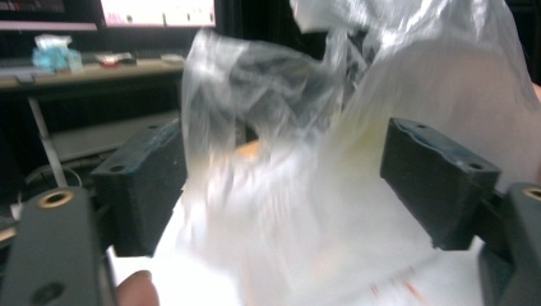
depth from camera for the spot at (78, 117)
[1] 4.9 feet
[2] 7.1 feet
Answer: [1] 4.9 feet
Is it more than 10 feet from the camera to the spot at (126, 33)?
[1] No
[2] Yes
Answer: [1] No
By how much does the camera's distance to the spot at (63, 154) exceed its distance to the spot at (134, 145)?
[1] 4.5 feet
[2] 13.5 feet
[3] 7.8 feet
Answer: [1] 4.5 feet
